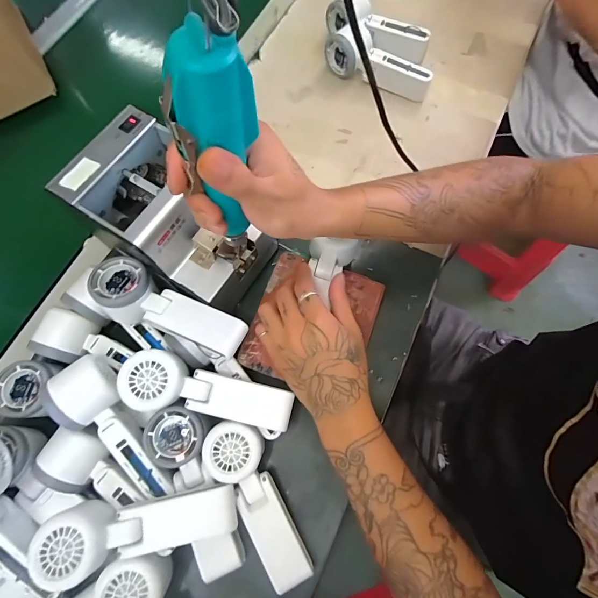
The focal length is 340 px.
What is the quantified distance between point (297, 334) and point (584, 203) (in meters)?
0.270

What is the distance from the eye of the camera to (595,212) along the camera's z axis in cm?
28.7

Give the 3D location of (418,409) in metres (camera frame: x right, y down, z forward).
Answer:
(0.178, 0.165, 0.512)

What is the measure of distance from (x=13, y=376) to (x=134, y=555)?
0.733ft

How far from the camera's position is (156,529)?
30.5 centimetres

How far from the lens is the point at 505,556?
365mm

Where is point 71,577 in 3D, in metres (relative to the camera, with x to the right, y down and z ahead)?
(-0.186, 0.227, 0.280)

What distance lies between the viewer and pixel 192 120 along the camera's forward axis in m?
0.190

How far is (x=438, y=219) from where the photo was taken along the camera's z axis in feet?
1.111

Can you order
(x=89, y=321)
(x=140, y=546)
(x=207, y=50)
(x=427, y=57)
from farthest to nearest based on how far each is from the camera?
(x=427, y=57) → (x=89, y=321) → (x=140, y=546) → (x=207, y=50)

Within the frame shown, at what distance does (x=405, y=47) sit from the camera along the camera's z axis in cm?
53.8

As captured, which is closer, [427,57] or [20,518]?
[20,518]

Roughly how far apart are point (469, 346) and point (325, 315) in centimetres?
35.0

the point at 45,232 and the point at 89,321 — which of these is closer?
the point at 89,321

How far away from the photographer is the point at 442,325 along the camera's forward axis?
0.574m

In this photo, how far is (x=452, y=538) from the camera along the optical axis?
11.58 inches

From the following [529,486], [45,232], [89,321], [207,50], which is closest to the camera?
[207,50]

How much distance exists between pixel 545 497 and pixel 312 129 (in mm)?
539

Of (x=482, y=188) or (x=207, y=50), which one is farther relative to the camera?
(x=482, y=188)

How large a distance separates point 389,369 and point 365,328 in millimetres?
64

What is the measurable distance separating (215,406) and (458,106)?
556mm

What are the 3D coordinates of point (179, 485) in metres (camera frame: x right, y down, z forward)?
(-0.119, 0.187, 0.343)

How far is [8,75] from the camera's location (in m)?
0.522
